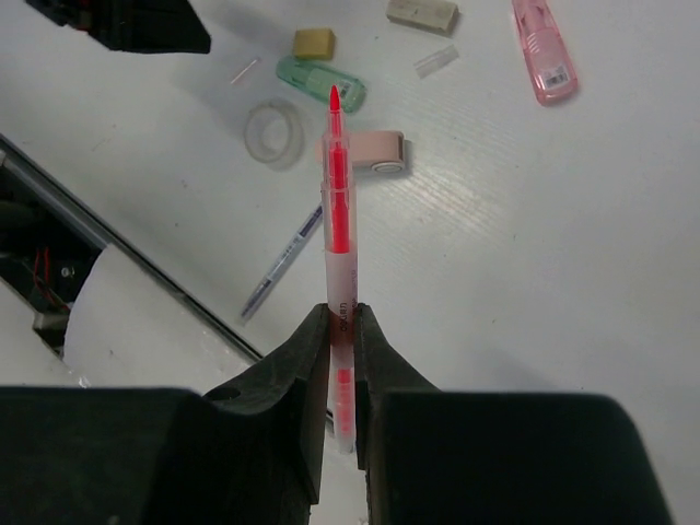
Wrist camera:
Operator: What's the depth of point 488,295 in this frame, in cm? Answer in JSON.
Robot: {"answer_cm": 31.3}
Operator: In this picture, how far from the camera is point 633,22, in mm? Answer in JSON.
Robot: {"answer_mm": 286}
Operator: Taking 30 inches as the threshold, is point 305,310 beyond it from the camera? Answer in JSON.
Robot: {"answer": false}
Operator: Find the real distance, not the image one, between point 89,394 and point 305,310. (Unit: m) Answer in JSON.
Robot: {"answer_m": 0.332}
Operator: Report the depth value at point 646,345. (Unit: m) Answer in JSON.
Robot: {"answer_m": 0.278}
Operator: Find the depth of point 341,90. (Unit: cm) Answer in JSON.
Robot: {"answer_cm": 34.5}
